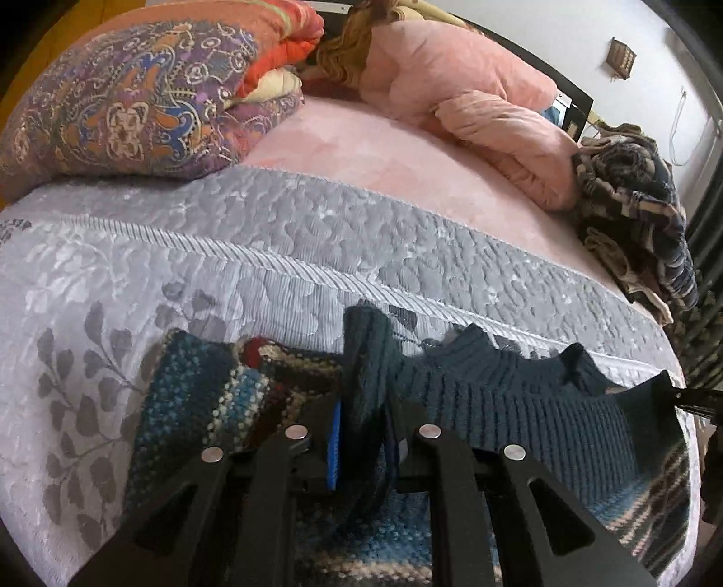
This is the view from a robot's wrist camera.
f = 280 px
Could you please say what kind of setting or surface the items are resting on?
They are resting on a bed with a grey quilted, leaf-patterned cover.

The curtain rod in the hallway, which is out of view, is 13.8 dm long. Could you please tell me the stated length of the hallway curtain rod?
13.8 dm

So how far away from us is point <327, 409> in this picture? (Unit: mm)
About 87 millimetres from the camera.

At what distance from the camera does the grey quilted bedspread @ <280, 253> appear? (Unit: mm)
Maybe 195 millimetres.

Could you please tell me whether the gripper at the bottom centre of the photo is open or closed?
It is mostly closed, with a fold of dark knit fabric pinched between its fingers.

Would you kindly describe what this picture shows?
A black gripper pinches a dark blue-green knit garment with multicoloured patterned bands on a grey bedspread, with pillows, pink bedding and a pile of dark fabric behind it and another gripper tip at the right edge.

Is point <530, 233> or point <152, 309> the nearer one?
I'd say point <152, 309>.

